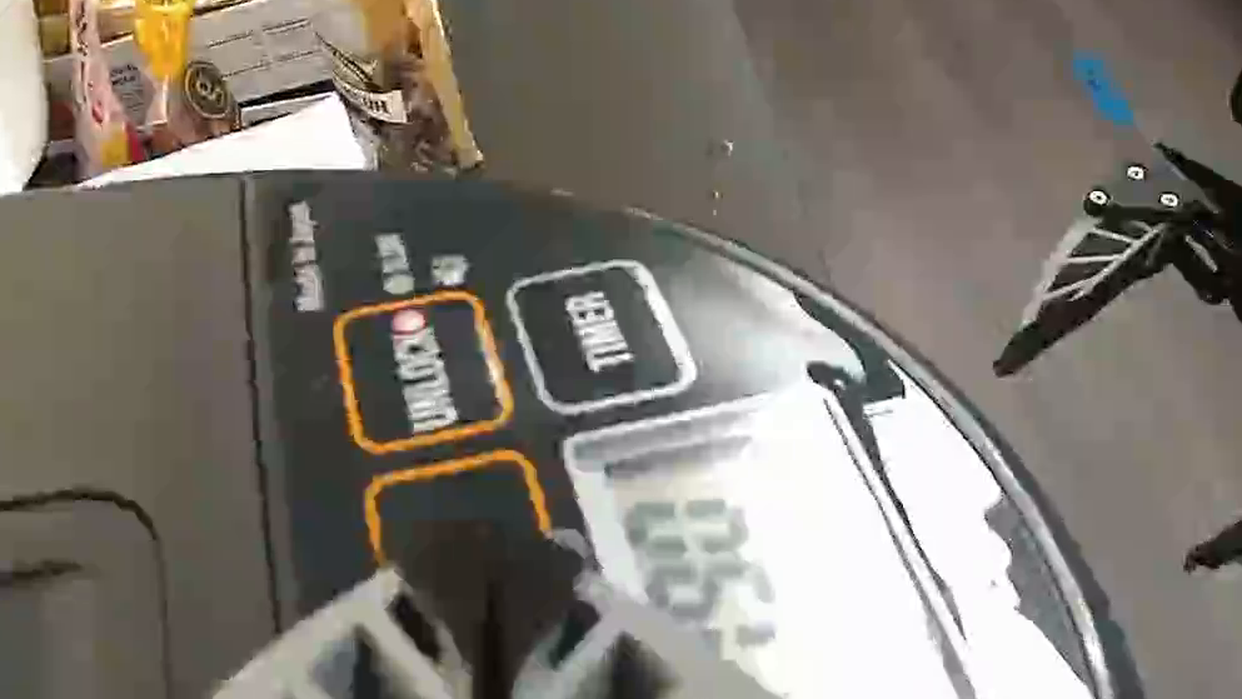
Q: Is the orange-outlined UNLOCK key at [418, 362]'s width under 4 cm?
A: Yes
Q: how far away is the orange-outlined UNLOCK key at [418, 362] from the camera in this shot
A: 14.1 cm
